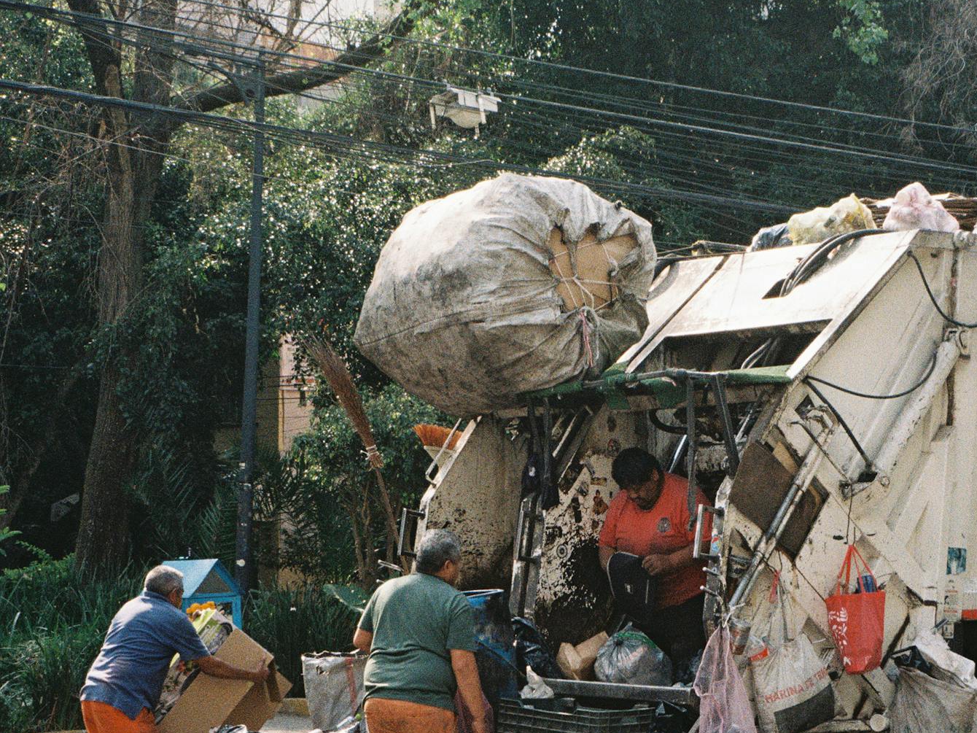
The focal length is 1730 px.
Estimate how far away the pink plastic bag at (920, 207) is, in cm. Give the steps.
Endpoints: (883, 222), (959, 224)
Physical size ≈ 34.1 cm
Size in pixels = √((959 - 883)² + (224 - 222)²) = 76 px
Distance from the camera = focal length · physical size / size in pixels = 1730 · 34.1 / 76 = 776.2 cm
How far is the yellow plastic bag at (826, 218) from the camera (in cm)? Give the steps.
Endpoints: (787, 229), (870, 210)
Physical size ≈ 39.5 cm
Size in pixels = √((870 - 787)² + (229 - 210)²) = 85 px
Distance from the camera = focal length · physical size / size in pixels = 1730 · 39.5 / 85 = 803.9 cm
